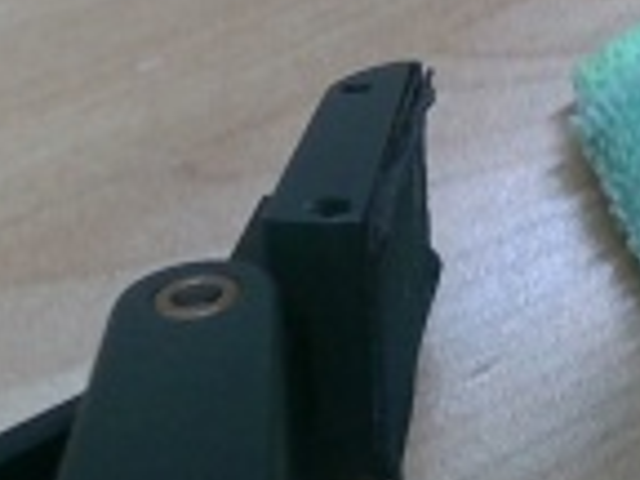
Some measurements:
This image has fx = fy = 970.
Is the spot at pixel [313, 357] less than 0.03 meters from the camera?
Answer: No.
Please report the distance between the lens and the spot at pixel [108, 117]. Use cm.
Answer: 14.2 centimeters.
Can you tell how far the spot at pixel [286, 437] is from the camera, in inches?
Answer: 2.6 inches.
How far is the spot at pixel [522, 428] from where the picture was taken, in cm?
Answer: 12.2 centimeters.
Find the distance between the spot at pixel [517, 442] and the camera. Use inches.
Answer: 4.8 inches.
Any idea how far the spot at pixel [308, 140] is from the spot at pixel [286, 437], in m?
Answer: 0.032 meters.
